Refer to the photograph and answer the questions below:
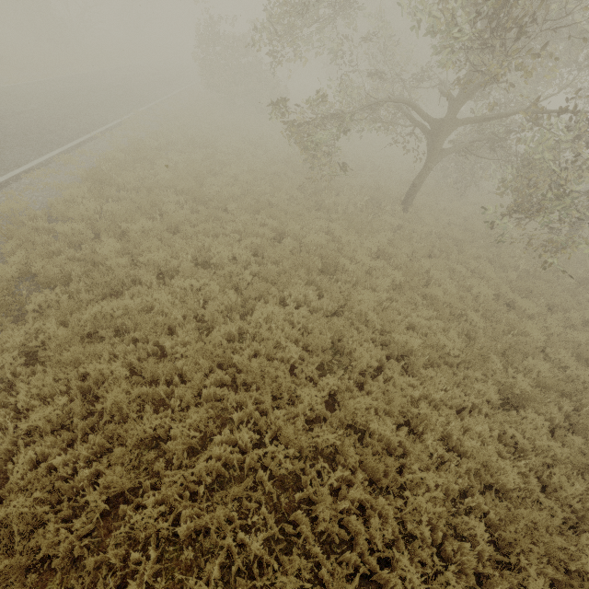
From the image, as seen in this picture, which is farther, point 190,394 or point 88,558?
point 190,394

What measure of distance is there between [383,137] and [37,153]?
73.7 ft

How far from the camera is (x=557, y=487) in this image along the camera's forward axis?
501 centimetres

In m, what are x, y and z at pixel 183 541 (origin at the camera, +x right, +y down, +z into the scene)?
(-1.48, 3.30, 3.93)

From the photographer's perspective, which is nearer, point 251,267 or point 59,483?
point 59,483

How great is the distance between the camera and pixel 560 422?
20.5 ft

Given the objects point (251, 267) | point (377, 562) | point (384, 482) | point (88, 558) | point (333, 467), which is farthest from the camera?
point (251, 267)

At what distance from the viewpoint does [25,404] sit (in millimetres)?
4508

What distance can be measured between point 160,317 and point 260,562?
4577 millimetres

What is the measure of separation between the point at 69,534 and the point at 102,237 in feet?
21.7

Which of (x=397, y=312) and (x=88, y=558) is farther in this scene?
(x=397, y=312)

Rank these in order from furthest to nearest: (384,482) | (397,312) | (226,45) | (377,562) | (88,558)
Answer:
1. (226,45)
2. (397,312)
3. (384,482)
4. (377,562)
5. (88,558)

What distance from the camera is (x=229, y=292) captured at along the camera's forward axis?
7.08 m

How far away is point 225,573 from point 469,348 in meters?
6.27

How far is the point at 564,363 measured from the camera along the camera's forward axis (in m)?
7.48

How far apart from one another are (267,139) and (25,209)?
1321cm

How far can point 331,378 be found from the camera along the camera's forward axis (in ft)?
18.9

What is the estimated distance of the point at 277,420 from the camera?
527 cm

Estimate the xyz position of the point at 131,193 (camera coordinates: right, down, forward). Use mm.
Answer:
(-5846, -3606, 10539)

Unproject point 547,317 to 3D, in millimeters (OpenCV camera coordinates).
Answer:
(7626, 708, 8891)

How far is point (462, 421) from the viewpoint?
579 centimetres

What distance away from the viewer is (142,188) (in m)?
10.5

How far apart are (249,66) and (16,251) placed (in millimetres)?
22333
